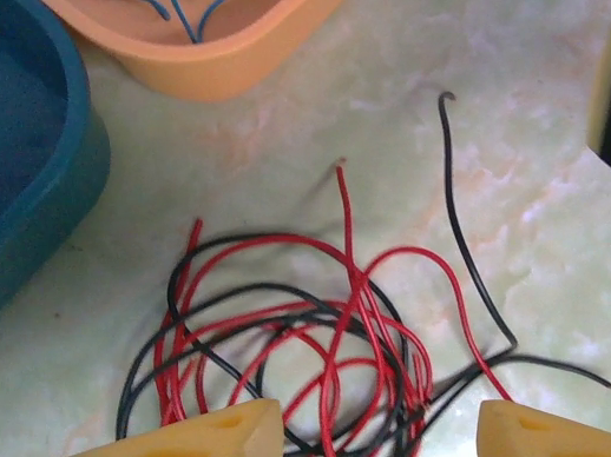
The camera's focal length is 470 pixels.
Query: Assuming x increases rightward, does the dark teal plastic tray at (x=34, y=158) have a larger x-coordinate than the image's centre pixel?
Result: No.
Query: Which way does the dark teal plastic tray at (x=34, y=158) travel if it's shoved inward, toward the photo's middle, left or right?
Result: Right.
